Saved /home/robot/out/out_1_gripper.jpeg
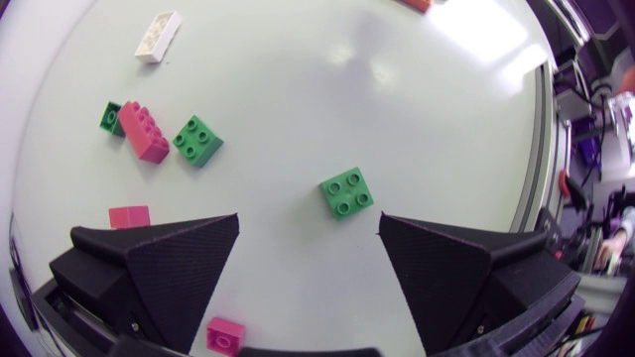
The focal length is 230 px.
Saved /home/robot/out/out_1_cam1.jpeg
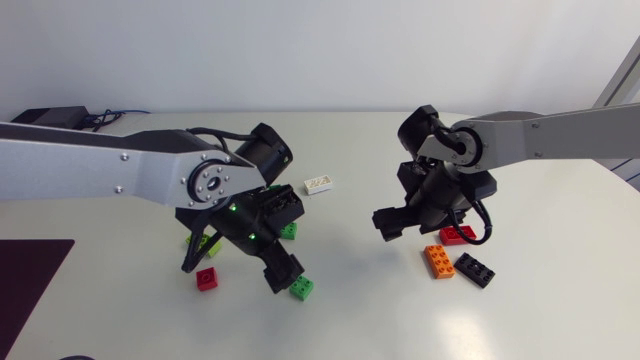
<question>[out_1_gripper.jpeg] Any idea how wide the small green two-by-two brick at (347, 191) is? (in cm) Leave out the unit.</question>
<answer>3.1</answer>
